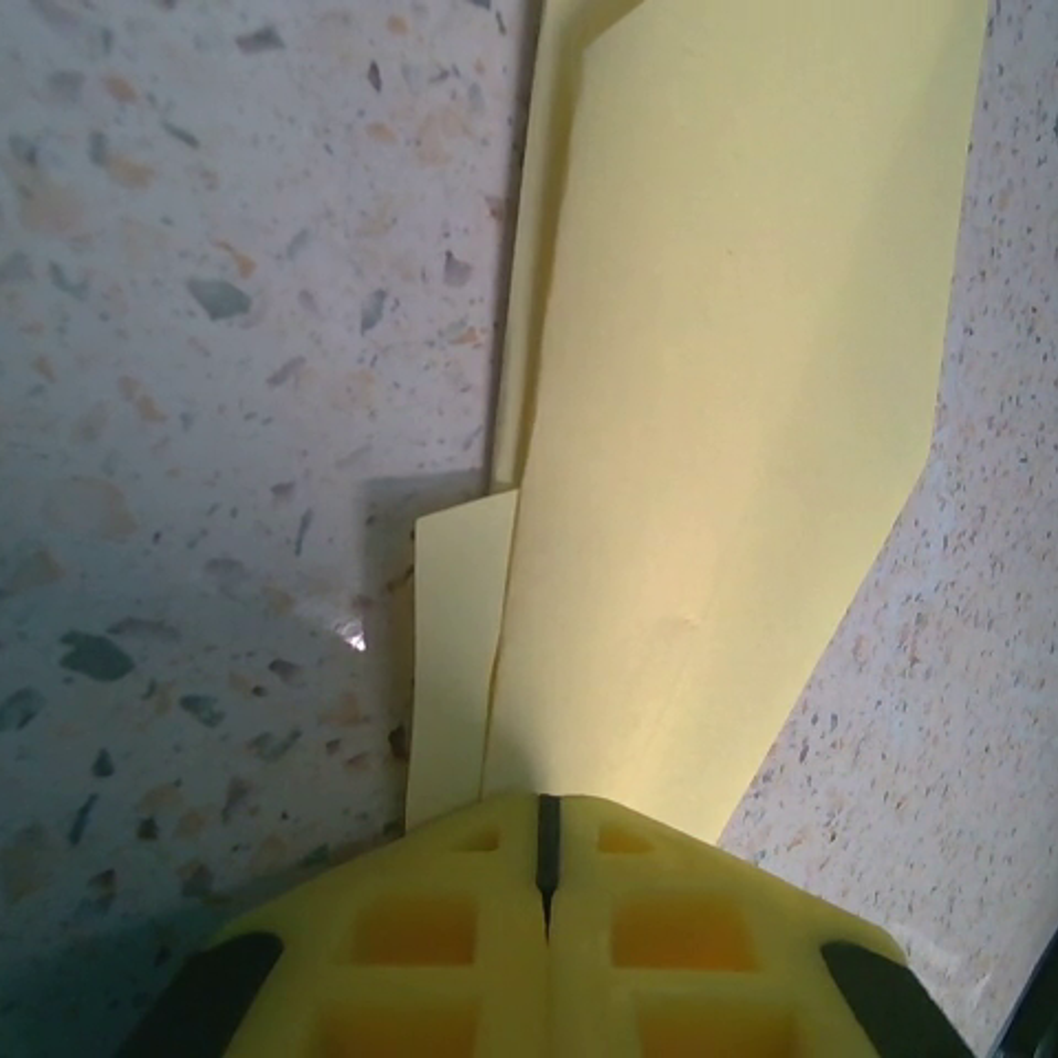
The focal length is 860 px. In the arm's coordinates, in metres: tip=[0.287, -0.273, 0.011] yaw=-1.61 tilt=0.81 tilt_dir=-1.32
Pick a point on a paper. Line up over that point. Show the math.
Paper: at (746, 314)
Spot straight below the gripper: (526, 829)
Error right in the picture ≈ 0.034 m
Error up in the picture ≈ 0.055 m
Picture right, in the arm's axes = (cos(yaw), sin(yaw)) = (cos(-1.61), sin(-1.61)) = (-0.039, -0.999)
Picture up, in the arm's axes = (-sin(yaw), cos(yaw)) = (0.999, -0.039)
Move = error right · picture right + error up · picture up = 0.034 · (-0.039, -0.999) + 0.055 · (0.999, -0.039) = (0.054, -0.036) m
Target = tip + move = (0.287, -0.273) + (0.054, -0.036) = (0.341, -0.309) m
Length of the move = √(0.054² + (-0.036)²) = 0.065 m
Lined up before moving (within 0.02 m)? 0.065 ≥ 0.02, so no
